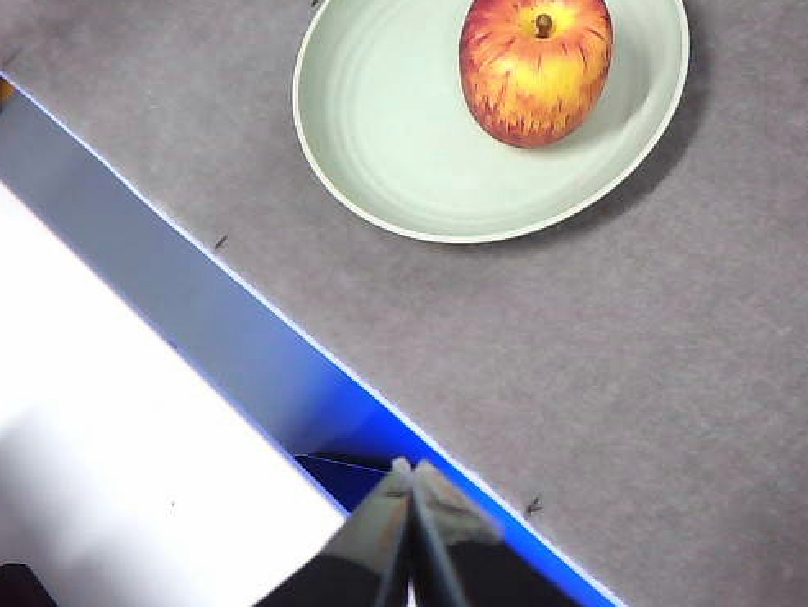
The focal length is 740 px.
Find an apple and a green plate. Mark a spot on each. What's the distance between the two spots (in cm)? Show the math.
Apple: at (536, 33), depth ≈ 32.8 cm
Green plate: at (390, 136), depth ≈ 40.4 cm
Difference across the image ≈ 7.1 cm
Depth difference = 40.4 - 32.8 = 7.6 cm
Total distance = √(difference across the image² + depth difference²) = √(7.1² + 7.6²) = 10.4 cm
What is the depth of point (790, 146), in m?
0.35
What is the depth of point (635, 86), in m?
0.38
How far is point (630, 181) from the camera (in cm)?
36.4
